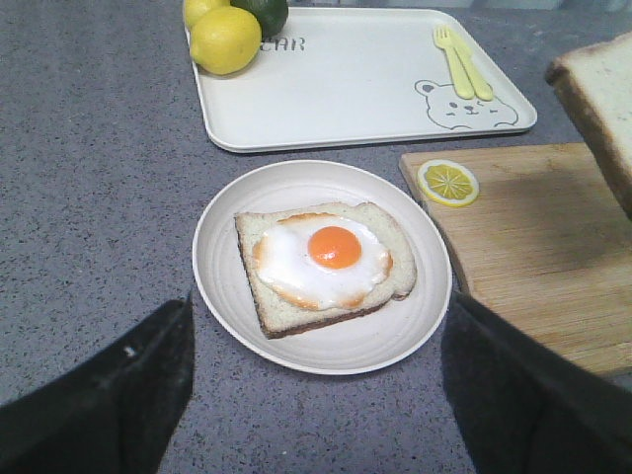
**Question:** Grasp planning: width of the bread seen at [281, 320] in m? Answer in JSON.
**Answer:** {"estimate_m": 0.135}

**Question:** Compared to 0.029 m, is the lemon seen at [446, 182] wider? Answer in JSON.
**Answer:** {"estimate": true}

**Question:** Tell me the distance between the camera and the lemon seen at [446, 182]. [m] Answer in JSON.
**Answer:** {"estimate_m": 0.459}

